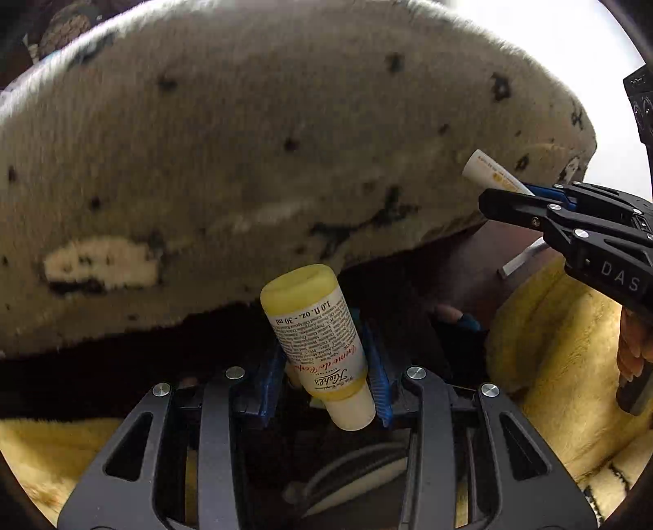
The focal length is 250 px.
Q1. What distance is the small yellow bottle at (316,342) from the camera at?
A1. around 8.6 cm

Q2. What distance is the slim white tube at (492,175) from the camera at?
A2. around 11.5 cm

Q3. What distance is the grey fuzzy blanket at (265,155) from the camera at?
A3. around 10.6 cm

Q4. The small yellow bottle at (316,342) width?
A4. around 3.0 cm

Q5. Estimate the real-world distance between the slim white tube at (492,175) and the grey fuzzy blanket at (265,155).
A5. around 12.3 cm

